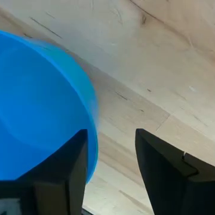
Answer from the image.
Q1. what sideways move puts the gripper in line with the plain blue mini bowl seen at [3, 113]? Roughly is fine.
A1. 94 mm to the left

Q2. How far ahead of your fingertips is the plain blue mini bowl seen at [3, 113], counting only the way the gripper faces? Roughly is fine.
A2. 61 mm

